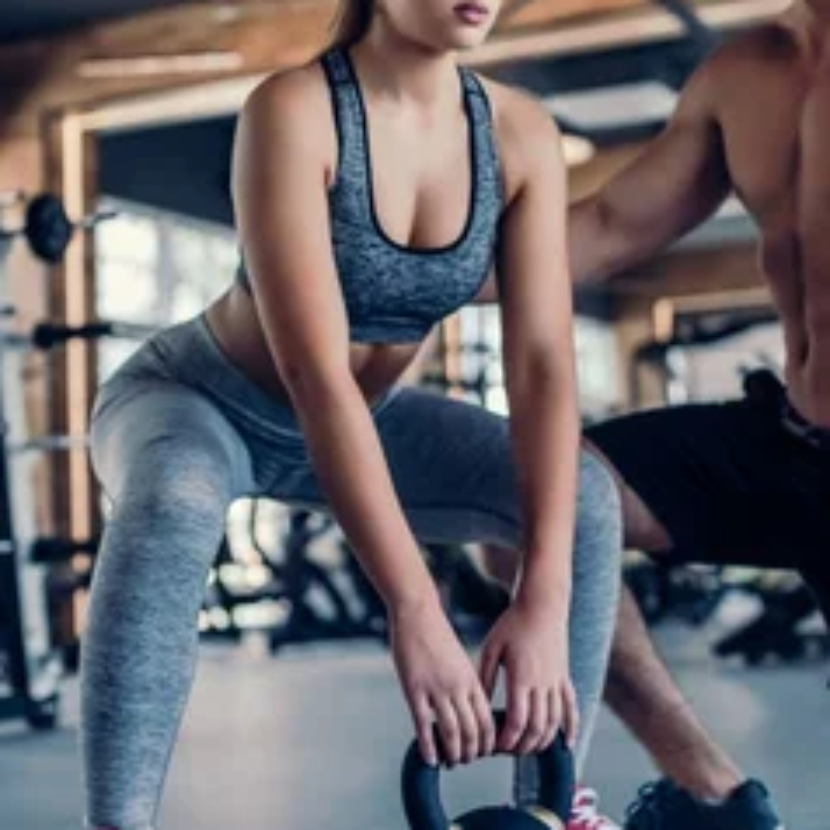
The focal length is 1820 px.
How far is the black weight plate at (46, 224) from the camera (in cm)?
480.5
